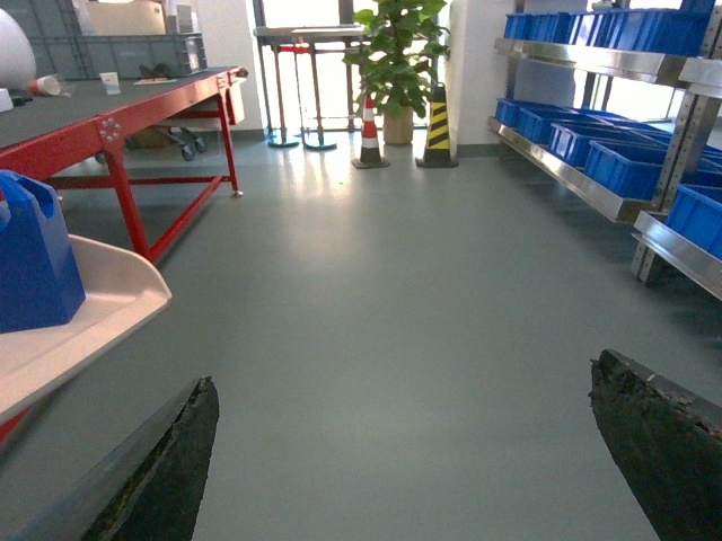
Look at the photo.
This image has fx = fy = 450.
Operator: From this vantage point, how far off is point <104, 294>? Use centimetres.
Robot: About 32.3 centimetres.
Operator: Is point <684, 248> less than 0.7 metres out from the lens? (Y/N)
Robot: N.
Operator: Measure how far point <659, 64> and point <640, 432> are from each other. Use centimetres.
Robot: About 197.1 centimetres.
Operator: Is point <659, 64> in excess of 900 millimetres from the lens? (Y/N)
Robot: Y.
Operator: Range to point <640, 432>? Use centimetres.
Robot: About 8.5 centimetres.
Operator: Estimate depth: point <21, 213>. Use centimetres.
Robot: About 26.2 centimetres.
